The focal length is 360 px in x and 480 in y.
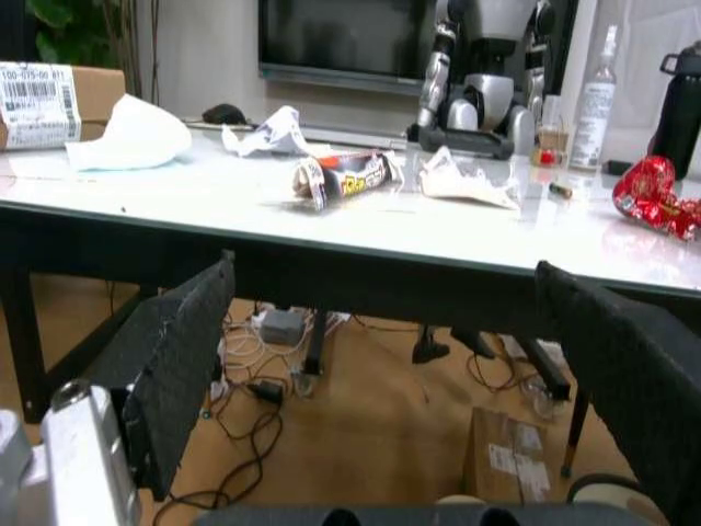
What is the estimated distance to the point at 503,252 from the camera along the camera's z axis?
0.270 meters

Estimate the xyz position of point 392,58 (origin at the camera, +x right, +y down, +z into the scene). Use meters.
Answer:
(0.299, -1.021, 2.334)

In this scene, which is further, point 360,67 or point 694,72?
point 360,67

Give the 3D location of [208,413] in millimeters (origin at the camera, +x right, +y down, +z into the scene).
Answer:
(-504, 407, 1271)

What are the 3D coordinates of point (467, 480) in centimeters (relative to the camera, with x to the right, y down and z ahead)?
(33.7, 45.7, 98.6)

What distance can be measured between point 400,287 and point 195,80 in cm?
274.8

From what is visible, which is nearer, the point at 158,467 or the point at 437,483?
the point at 158,467

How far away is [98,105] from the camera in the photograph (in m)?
0.459

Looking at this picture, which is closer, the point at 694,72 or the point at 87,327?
the point at 694,72

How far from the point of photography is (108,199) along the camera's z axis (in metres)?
0.291

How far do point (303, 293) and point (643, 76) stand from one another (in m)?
2.140

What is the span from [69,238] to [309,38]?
2338 millimetres

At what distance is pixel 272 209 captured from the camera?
0.310 m

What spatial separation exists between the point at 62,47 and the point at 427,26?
216.8 centimetres

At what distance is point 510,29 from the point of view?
1037 millimetres

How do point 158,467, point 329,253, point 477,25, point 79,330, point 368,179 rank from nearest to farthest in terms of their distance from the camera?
point 158,467 < point 329,253 < point 368,179 < point 477,25 < point 79,330

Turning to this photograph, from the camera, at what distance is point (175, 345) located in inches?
3.31

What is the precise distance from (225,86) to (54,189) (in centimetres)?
251.1

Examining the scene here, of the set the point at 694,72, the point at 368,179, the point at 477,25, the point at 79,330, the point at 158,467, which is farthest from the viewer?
the point at 79,330

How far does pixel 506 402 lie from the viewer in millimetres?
1504

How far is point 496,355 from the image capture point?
178.5 centimetres

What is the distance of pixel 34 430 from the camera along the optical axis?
1.124 metres

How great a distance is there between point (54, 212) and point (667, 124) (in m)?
1.104
